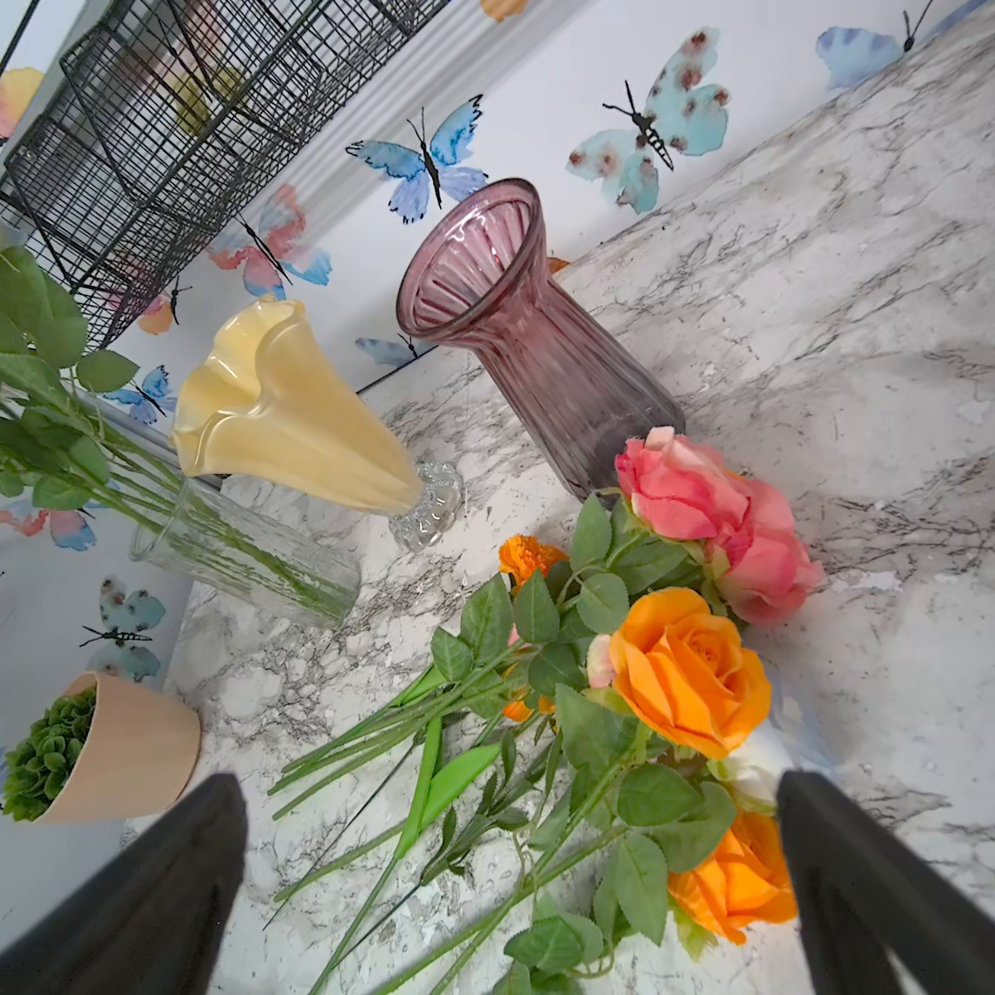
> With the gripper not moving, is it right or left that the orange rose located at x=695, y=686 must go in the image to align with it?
Left.
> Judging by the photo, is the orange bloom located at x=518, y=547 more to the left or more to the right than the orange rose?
Left.
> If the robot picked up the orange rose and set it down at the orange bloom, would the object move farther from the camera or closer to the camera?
Farther.
